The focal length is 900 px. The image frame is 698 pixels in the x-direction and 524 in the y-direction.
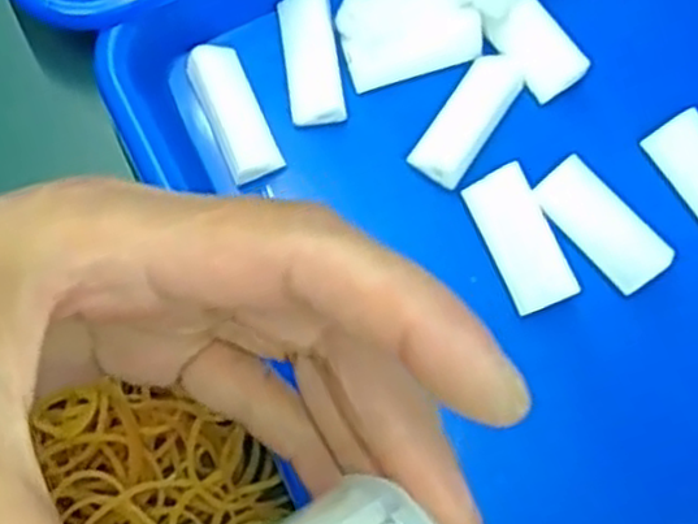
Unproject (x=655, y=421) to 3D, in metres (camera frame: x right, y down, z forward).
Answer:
(0.095, 0.050, 0.295)

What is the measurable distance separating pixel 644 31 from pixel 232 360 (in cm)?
21.3

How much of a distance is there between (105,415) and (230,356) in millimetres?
95

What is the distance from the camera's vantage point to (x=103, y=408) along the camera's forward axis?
0.27m

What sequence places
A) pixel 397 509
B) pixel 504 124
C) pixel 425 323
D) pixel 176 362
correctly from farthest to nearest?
pixel 504 124 → pixel 176 362 → pixel 397 509 → pixel 425 323

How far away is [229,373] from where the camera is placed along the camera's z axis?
19.5 cm

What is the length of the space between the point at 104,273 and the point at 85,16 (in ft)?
0.53

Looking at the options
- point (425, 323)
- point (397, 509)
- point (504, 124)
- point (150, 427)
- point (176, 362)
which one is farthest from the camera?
point (504, 124)

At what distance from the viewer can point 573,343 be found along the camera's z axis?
299mm

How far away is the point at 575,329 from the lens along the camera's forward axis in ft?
0.98

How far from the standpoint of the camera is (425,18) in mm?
303

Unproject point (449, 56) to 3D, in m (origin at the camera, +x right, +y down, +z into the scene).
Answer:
(0.034, -0.070, 0.311)

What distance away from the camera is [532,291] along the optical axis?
0.974 ft

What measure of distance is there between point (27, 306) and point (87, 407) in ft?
0.42

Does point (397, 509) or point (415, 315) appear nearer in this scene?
point (415, 315)

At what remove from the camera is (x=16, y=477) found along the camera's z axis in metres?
0.15

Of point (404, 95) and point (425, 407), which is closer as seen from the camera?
point (425, 407)

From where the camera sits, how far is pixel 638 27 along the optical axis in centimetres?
32.9

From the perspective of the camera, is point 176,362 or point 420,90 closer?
point 176,362

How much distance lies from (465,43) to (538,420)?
0.13 meters

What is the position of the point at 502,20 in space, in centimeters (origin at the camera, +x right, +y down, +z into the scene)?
(5.0, -8.0, 30.1)

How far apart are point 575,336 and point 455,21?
0.11 meters

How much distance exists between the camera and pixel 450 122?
0.31 m
